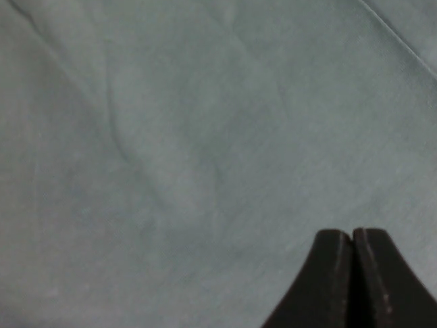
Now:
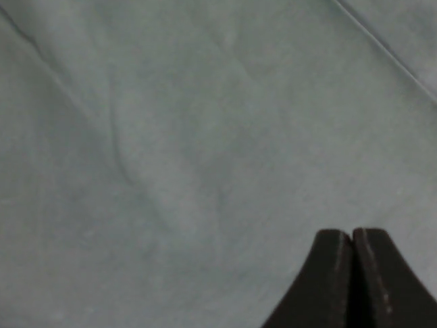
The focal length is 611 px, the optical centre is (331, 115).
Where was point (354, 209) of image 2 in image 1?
[353, 188]
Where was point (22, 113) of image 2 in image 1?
[17, 89]
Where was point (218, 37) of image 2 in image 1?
[216, 12]
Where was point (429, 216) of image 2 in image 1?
[430, 195]
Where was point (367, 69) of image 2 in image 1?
[367, 46]
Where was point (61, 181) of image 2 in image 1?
[57, 157]
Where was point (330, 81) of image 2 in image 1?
[330, 58]
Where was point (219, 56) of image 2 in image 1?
[217, 32]
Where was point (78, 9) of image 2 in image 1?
out of view
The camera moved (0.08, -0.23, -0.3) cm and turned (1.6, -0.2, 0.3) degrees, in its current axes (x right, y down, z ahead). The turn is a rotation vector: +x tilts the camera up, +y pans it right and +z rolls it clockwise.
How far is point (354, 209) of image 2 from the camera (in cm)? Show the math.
Same point in image 1: (353, 188)
Lens distortion: small
Without the rotation = (353, 188) rotated by (-1.6, 0.2, -0.3) degrees = (356, 205)
Shift in y = 205 - 209 = -4 px, too small to triangulate
Depth ≈ 24.2 cm
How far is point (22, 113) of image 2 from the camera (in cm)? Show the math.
Same point in image 1: (17, 89)
Lens distortion: small
Without the rotation = (17, 89) rotated by (-1.6, 0.2, -0.3) degrees = (20, 108)
Shift in y = 108 - 113 = -5 px, too small to triangulate
Depth ≈ 23.4 cm
